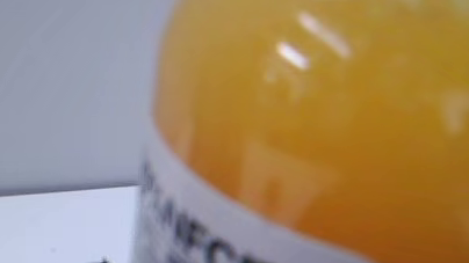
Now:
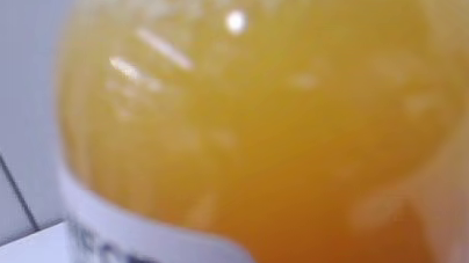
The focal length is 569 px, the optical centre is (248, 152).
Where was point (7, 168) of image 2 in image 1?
out of view
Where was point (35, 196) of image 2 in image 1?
out of view
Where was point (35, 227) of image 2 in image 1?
out of view
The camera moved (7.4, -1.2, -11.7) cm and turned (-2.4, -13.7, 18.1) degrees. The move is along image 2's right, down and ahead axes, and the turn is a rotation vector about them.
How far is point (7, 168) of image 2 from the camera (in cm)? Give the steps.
In image 1: out of view, so can't triangulate
Depth ≈ 35.4 cm
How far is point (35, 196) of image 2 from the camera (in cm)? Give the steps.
In image 1: out of view, so can't triangulate
Depth ≈ 36.5 cm
